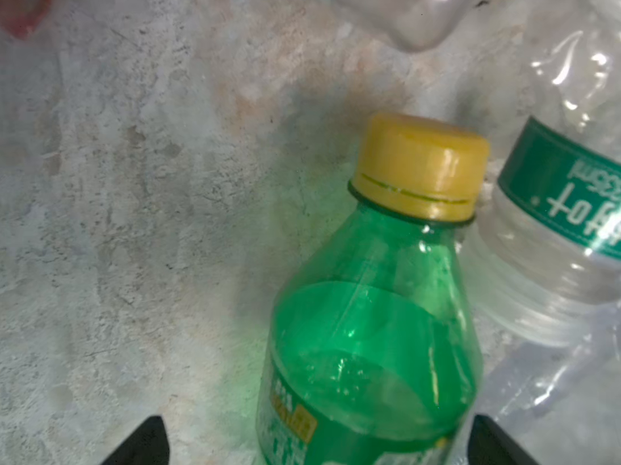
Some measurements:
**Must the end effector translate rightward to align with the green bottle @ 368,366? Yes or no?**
yes

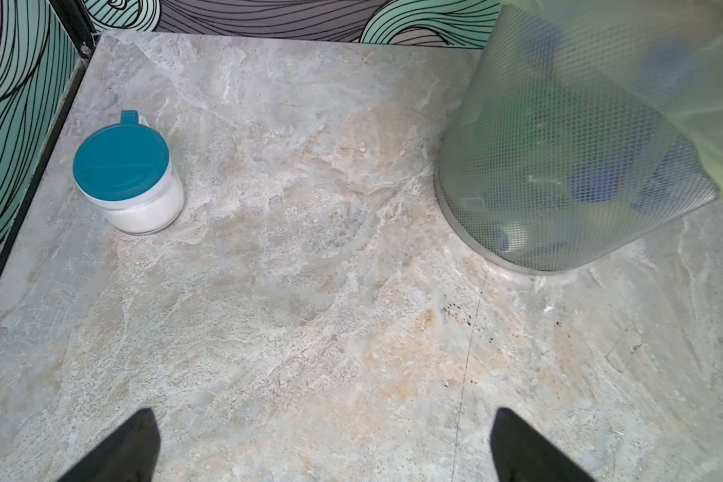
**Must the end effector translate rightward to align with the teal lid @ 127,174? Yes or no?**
no

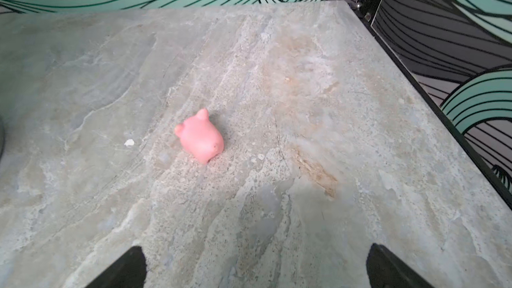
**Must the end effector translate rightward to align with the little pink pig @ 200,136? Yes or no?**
no

